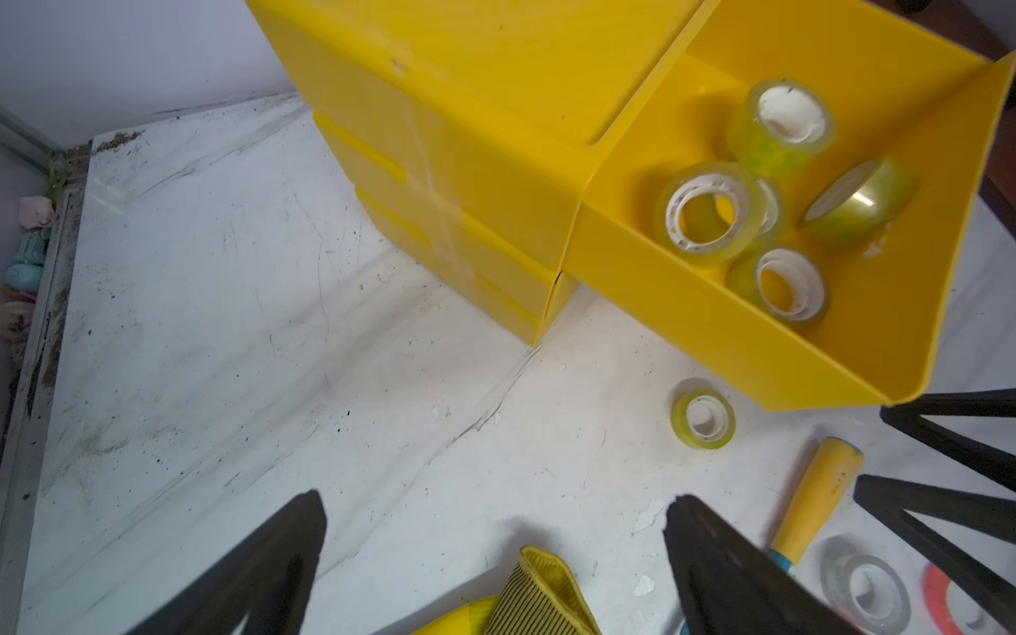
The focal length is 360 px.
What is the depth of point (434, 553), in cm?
28.6
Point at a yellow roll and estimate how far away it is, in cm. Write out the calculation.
Location: (704, 422)
Opposite edges: (671, 423), (734, 416)
Size in the image = √((734 - 671)² + (423 - 416)²) = 63 px
True size ≈ 5.1 cm
Depth = focal length × true size / size in the image = 360 × 5.1 / 63 = 29.1 cm
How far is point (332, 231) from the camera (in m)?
0.388
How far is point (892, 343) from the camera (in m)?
0.131
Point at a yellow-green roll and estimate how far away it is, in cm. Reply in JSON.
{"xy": [781, 261], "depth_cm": 18.7}
